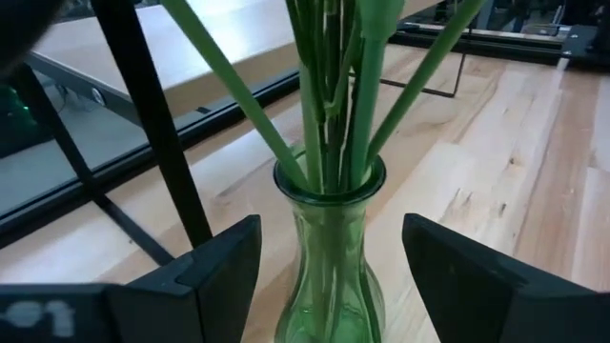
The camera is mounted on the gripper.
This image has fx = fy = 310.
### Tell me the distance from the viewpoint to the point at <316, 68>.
about 7.2 cm

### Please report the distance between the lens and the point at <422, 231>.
about 9.1 cm

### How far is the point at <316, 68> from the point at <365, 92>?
about 1.3 cm

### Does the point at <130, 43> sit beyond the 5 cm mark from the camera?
yes

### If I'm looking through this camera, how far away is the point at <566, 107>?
about 38.4 cm

